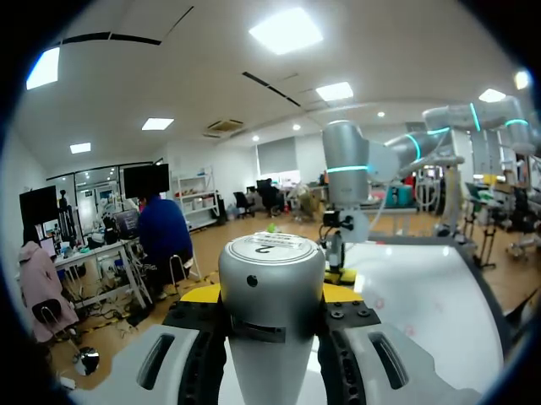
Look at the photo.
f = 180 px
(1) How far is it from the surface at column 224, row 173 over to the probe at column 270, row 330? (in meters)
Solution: 5.67 m
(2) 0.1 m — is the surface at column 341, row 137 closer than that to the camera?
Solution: nope
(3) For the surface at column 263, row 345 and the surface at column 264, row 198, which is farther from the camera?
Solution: the surface at column 264, row 198
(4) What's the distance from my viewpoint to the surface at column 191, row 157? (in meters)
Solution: 4.57 m
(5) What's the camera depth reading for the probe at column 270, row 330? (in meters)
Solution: 0.07 m
